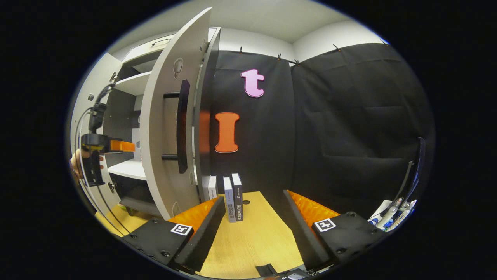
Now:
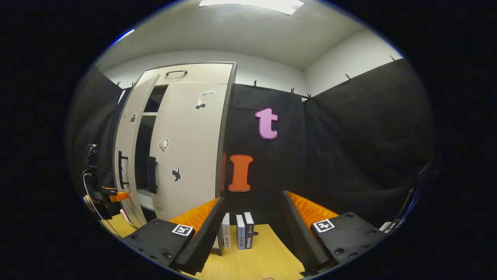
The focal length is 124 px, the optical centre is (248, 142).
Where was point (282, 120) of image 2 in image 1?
[268, 80]
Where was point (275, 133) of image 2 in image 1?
[262, 91]
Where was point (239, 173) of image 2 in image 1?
[225, 132]
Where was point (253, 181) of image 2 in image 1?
[240, 141]
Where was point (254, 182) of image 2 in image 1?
[241, 142]
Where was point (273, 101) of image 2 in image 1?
[259, 64]
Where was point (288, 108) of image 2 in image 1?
[274, 70]
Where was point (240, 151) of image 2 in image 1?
[226, 109]
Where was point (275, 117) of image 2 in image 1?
[261, 77]
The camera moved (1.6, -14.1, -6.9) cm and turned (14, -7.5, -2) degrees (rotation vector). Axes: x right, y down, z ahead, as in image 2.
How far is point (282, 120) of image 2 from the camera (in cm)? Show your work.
Match in image 1: (268, 80)
Lens distortion: too large to triangulate
Estimated depth ≈ 118.8 cm
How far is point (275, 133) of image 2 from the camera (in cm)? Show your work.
Match in image 1: (262, 91)
Lens distortion: too large to triangulate
Estimated depth ≈ 113.3 cm
